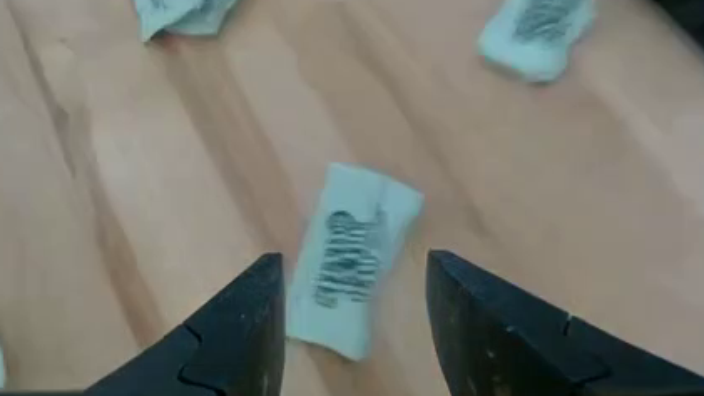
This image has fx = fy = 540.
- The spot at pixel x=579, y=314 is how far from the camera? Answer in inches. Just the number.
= 7.2
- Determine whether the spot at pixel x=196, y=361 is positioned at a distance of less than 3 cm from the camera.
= no
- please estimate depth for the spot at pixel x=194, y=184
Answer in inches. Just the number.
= 7.5
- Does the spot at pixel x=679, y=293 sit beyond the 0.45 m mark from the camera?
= no
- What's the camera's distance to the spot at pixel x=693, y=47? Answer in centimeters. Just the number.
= 22.2
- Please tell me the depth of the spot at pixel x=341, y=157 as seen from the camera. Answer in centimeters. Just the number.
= 19.7
